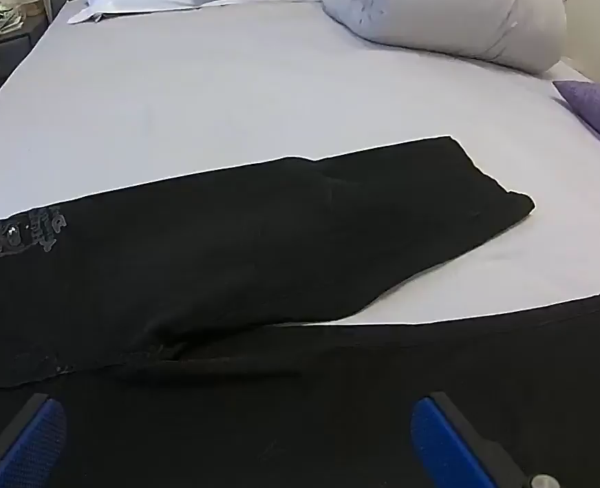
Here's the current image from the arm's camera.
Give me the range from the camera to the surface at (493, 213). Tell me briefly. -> 47.2 cm.
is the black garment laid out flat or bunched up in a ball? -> it's laid out mostly flat.
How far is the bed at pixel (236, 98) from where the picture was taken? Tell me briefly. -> 63.4 cm.
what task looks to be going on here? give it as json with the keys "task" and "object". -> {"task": "handling or folding clothing on a bed", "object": "black garment"}
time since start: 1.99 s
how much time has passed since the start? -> 1.99 s have passed since the start.
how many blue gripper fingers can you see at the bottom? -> two of them
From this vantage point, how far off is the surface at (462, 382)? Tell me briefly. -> 30.3 cm, roughly.
